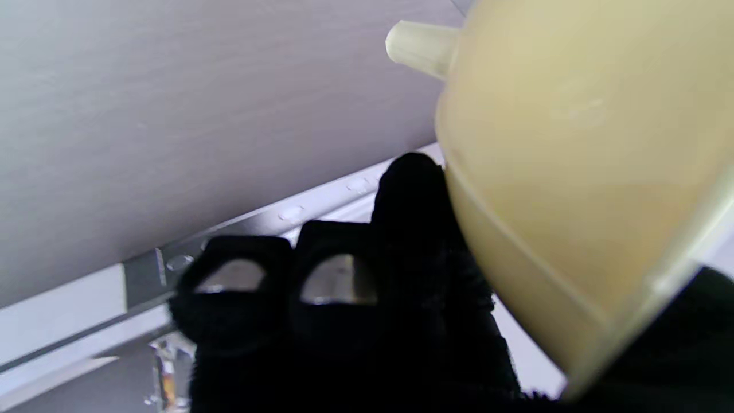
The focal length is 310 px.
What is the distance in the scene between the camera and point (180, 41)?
19.1 cm

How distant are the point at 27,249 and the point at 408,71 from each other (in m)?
0.40

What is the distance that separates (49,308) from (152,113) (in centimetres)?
30.1

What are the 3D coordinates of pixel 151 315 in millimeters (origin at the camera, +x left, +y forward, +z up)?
(250, 348, -125)

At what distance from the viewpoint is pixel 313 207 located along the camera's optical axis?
0.43 meters

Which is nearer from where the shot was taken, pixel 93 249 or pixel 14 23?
pixel 14 23

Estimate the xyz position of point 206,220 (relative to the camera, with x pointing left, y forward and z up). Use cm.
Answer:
(21.0, 38.9, -2.1)

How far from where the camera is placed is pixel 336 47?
0.25m

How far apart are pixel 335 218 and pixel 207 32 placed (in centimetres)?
26.7

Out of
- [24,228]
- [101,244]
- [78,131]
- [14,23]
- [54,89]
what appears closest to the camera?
[14,23]

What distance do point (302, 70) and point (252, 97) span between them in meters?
0.05

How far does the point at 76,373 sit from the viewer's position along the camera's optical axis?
0.32m

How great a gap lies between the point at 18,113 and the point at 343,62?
0.22 meters

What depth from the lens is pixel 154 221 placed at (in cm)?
34.0

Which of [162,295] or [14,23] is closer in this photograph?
[14,23]

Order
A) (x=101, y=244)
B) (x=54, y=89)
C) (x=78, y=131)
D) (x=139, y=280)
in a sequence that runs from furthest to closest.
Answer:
1. (x=139, y=280)
2. (x=101, y=244)
3. (x=78, y=131)
4. (x=54, y=89)

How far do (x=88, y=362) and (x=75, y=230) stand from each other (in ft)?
0.48

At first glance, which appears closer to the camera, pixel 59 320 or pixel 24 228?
pixel 24 228

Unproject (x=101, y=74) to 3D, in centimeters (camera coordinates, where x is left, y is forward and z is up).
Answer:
(16.5, 18.6, 7.8)

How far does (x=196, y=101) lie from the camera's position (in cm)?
23.6

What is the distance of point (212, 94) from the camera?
0.776 feet

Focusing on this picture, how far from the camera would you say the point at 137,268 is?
0.38 metres

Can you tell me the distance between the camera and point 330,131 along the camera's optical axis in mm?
351
